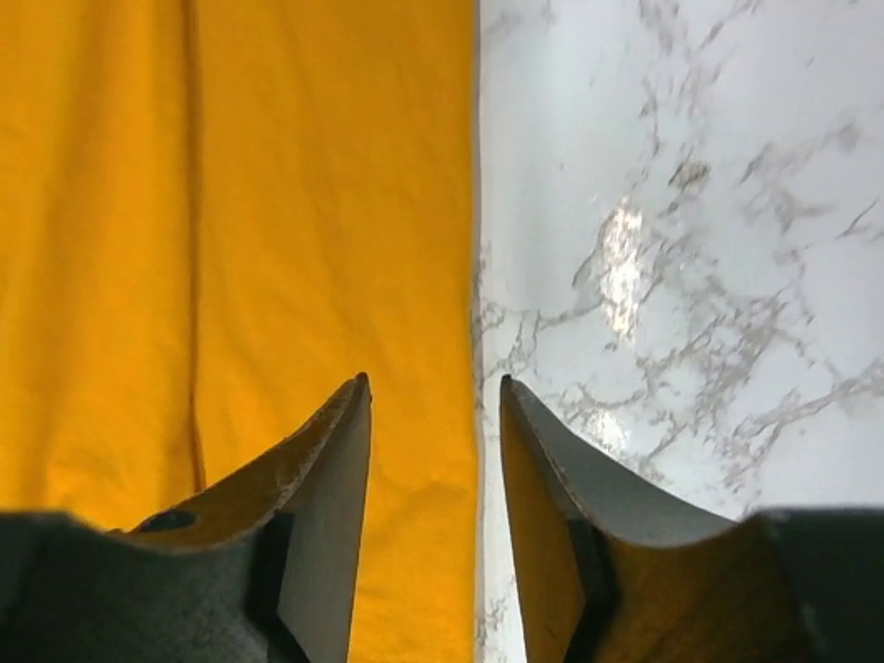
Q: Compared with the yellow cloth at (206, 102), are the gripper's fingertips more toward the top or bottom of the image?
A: bottom
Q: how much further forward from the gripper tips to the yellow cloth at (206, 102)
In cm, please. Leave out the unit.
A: 11.8
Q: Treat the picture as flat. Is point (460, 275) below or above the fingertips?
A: above
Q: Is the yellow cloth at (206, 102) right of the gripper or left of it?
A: left
